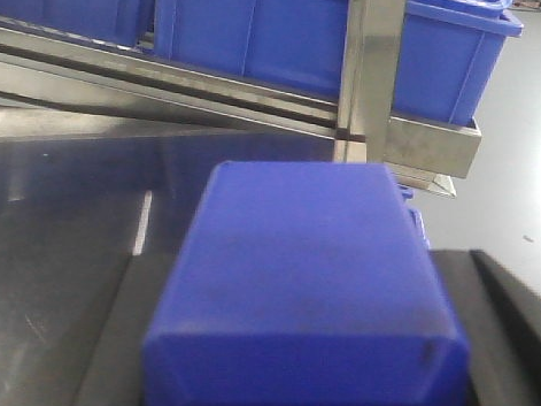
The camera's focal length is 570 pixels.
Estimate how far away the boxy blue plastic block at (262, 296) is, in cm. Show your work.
True span ≈ 3.8 cm
Endpoints: (162, 296), (446, 296)
Span in the image = 446 − 162 = 284 px
Distance = focal length × true span ÷ span in the image = 570 × 3.8 ÷ 284 = 7.6 cm
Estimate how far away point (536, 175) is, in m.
2.25
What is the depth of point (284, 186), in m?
0.11
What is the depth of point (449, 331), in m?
0.07
